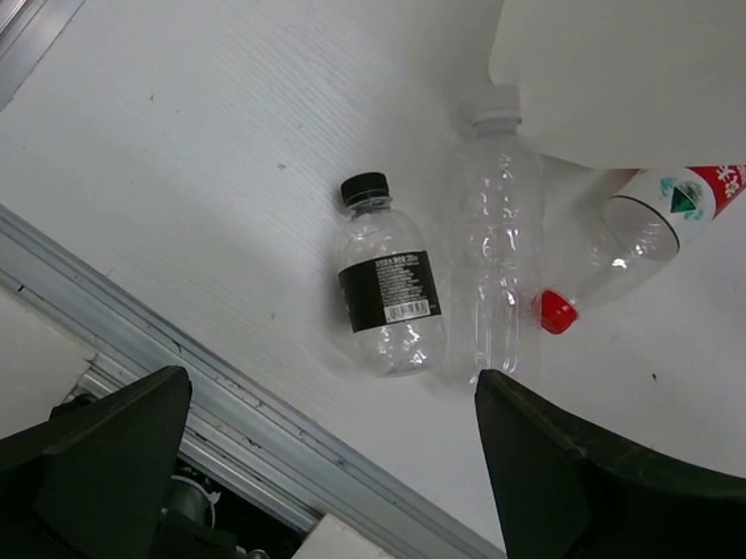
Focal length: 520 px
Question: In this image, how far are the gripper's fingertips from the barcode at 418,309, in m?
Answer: 0.183 metres.

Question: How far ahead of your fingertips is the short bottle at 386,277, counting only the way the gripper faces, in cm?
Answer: 14.3 centimetres.

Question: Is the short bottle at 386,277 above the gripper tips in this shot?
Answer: Yes.

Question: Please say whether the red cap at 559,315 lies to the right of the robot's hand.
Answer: Yes.

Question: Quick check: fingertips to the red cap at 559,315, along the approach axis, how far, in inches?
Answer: 6.2 inches.

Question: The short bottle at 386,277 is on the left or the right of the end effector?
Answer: Right.

